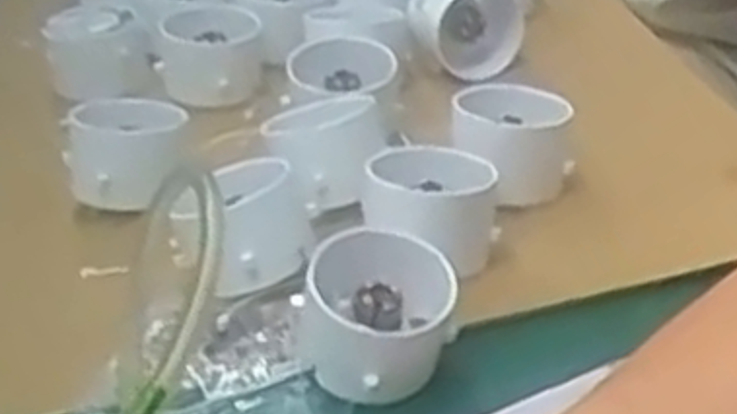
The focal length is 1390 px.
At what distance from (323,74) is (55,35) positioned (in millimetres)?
174

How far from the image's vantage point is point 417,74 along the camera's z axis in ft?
2.308

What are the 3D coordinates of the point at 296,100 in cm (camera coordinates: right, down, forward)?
(-3.2, -4.8, 62.5)

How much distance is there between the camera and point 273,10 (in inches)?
28.92

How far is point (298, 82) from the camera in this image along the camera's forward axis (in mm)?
632

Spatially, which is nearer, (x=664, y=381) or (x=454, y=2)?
(x=664, y=381)

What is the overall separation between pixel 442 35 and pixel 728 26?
1.596 ft

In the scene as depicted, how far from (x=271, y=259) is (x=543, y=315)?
10.7cm

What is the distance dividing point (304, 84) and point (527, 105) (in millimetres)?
112

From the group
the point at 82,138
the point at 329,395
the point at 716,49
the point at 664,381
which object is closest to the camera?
the point at 664,381

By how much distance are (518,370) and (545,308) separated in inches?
1.27

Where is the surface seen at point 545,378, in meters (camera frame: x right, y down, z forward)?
(0.060, 0.059, 0.474)

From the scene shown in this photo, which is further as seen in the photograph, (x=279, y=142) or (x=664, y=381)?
(x=279, y=142)

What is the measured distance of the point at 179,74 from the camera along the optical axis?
0.708 metres

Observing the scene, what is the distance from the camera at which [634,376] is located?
1.228 ft

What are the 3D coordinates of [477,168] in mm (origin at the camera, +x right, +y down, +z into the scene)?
(42, -15, 541)

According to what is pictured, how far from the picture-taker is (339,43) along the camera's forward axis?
2.158 feet

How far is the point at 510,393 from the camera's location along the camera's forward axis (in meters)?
0.471

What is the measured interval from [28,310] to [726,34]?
68.4cm

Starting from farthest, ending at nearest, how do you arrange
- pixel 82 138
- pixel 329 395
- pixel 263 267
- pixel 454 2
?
pixel 454 2, pixel 82 138, pixel 263 267, pixel 329 395

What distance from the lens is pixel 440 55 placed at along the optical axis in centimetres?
70.0

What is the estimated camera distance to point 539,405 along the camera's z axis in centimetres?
46.3
